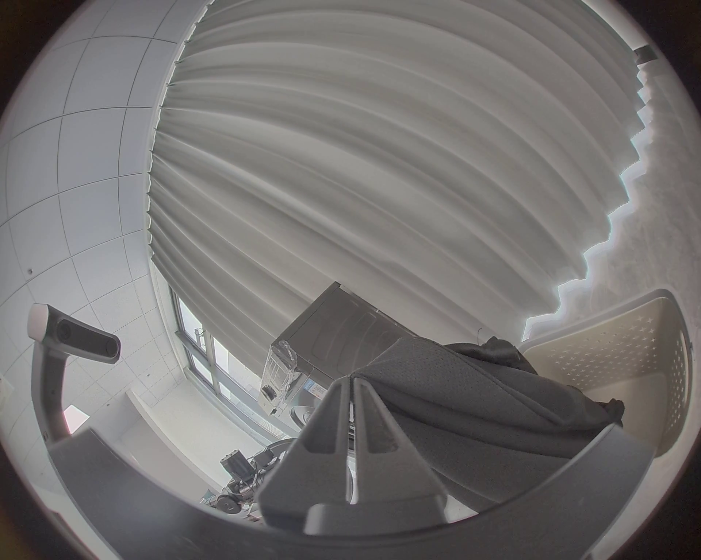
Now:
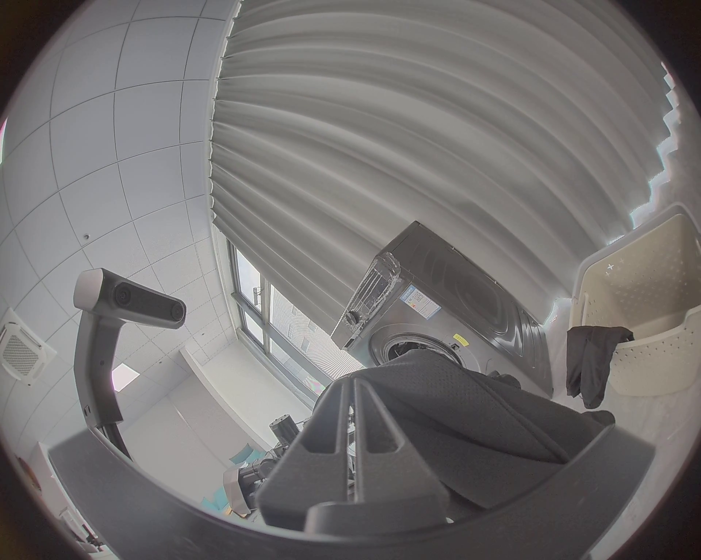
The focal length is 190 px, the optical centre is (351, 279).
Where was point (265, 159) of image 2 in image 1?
[193, 202]
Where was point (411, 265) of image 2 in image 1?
[314, 349]
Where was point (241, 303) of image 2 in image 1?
[185, 343]
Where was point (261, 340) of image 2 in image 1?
[210, 380]
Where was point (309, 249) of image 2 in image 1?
[238, 301]
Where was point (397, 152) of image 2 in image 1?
[313, 207]
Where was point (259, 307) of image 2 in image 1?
[203, 348]
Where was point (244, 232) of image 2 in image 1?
[177, 275]
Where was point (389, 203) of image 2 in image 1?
[309, 261]
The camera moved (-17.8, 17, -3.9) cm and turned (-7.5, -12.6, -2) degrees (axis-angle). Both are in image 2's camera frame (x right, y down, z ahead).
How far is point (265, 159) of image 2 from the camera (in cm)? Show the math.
Same point in image 1: (193, 202)
Lens distortion: too large to triangulate
Estimated depth ~ 111.9 cm
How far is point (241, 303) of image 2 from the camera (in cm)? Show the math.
Same point in image 1: (185, 343)
Lens distortion: too large to triangulate
Estimated depth ~ 303.6 cm
